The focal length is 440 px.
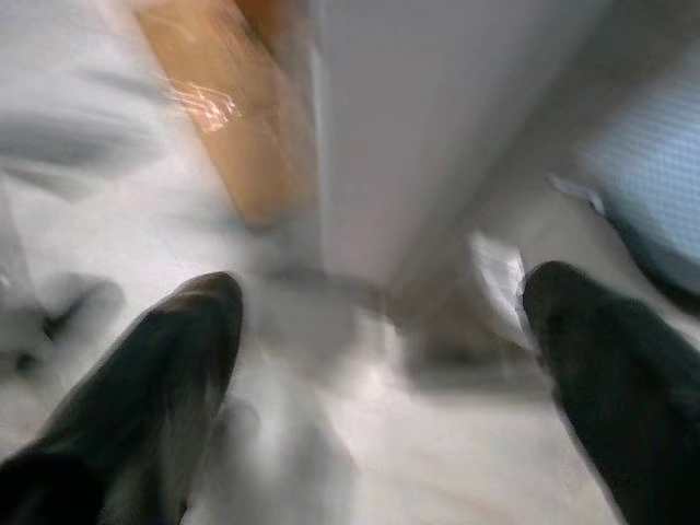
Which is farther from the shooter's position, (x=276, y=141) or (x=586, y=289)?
(x=276, y=141)

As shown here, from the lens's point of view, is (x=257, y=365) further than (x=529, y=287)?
Yes

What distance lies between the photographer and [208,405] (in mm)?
79

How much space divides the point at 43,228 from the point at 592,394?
946 millimetres

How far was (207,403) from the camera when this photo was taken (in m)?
0.078

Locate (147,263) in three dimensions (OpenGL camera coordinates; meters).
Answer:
(-0.360, -0.011, -0.777)

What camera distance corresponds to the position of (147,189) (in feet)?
2.681

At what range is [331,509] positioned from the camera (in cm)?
64.4

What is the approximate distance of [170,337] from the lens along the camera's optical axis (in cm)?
6.8

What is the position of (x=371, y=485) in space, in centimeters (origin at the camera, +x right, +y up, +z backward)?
(3.2, -34.4, -65.8)

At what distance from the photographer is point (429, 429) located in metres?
0.689

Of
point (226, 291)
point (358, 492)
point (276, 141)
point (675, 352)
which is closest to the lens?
point (675, 352)

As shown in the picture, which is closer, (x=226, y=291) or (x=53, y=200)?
(x=226, y=291)

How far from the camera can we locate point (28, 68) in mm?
865

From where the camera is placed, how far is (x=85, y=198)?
81.4 cm

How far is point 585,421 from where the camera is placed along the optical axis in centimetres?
7.7

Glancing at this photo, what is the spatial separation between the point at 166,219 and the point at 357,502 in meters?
0.577

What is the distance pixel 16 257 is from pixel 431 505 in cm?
81.8

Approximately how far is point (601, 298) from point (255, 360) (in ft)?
2.213

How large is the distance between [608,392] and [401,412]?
0.663 m

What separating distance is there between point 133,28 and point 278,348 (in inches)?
28.20

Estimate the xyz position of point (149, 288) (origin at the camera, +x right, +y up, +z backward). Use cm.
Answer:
(-34.8, -5.5, -75.9)

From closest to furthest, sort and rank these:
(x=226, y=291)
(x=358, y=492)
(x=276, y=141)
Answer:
(x=226, y=291) < (x=358, y=492) < (x=276, y=141)
